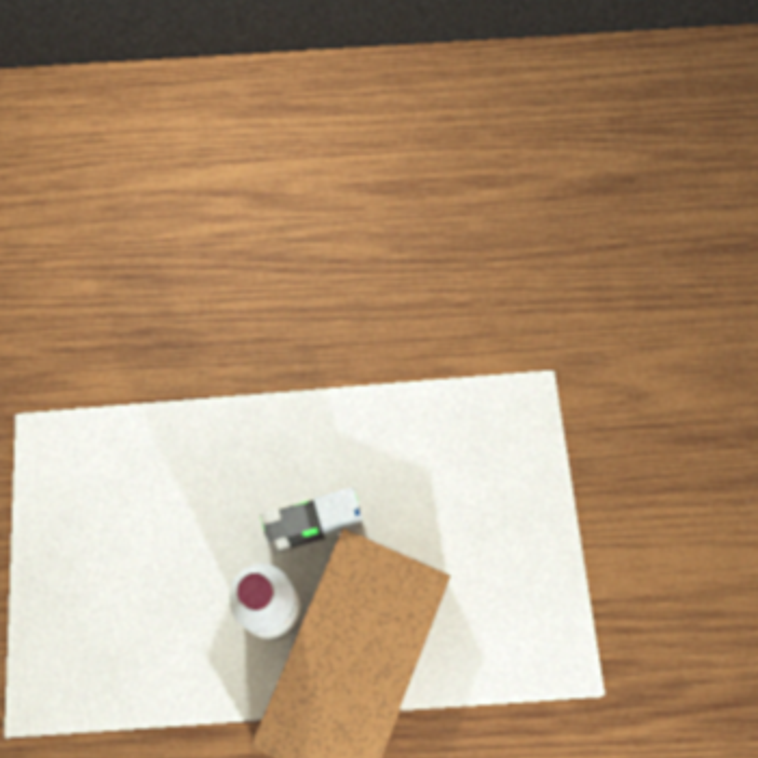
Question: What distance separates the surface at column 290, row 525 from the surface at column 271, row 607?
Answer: 10.3 centimetres

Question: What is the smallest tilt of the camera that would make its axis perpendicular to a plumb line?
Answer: 73°

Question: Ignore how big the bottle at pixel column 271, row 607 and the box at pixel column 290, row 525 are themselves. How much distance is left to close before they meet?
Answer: 2.4 centimetres

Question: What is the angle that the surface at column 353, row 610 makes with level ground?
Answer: 0°

